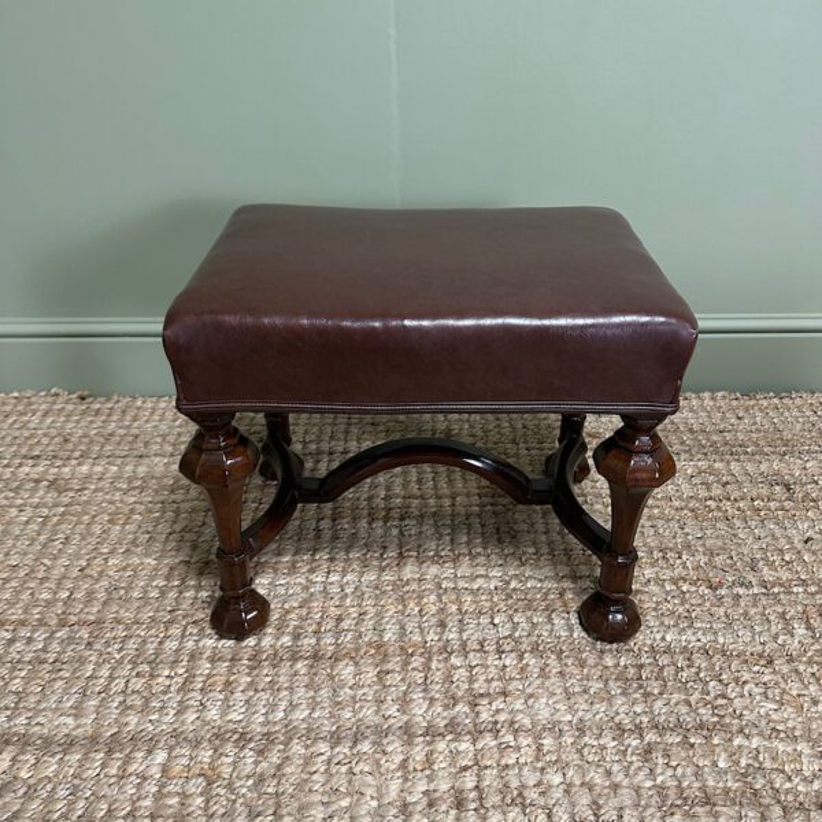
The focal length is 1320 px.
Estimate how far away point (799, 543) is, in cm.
180.5
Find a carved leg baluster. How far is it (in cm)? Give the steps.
Position in the image: (223, 493)
Opposite edges: (213, 417), (243, 636)
Size in pixels = √((243 - 213)² + (636 - 417)²) = 221 px
True size ≈ 26.4 cm
Depth = focal length × true size / size in pixels = 1320 × 26.4 / 221 = 157.7 cm
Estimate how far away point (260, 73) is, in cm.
191.5
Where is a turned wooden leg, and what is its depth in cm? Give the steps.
Position in the image: (629, 499)
Opposite edges: (607, 641), (640, 419)
Size in pixels = √((640 - 607)² + (641 - 419)²) = 224 px
True size ≈ 26.8 cm
Depth = focal length × true size / size in pixels = 1320 × 26.8 / 224 = 157.9 cm
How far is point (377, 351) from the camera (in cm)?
145.6
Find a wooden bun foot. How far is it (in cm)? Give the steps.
Position in the image: (610, 618)
Opposite edges: (580, 610), (640, 625)
Size in pixels = √((640 - 580)² + (625 - 610)²) = 62 px
True size ≈ 7.7 cm
Depth = focal length × true size / size in pixels = 1320 × 7.7 / 62 = 163.9 cm
